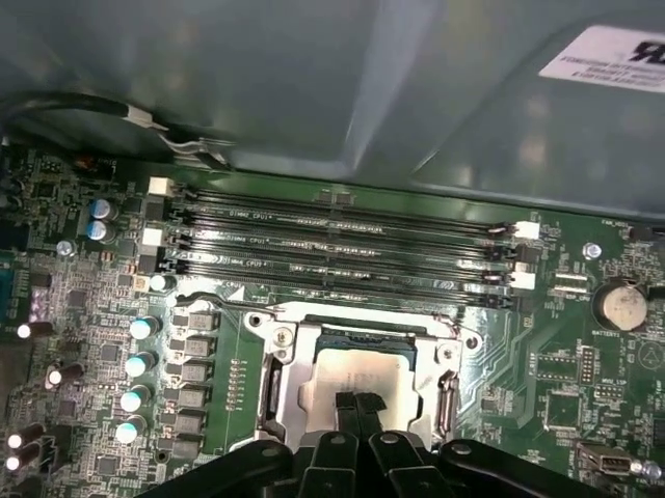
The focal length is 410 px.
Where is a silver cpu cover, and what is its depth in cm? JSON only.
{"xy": [282, 386], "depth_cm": 16.8}
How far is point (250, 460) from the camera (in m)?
0.102
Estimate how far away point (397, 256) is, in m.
0.179
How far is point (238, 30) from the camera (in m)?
0.084
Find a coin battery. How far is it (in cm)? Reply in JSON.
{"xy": [622, 305], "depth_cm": 17.9}
